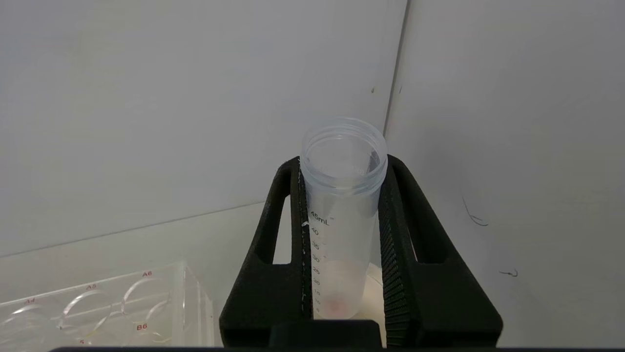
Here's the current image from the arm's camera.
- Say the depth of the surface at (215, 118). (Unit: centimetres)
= 26.3
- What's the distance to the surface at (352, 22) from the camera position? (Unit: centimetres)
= 23.9
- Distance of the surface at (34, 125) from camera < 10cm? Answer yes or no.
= No.
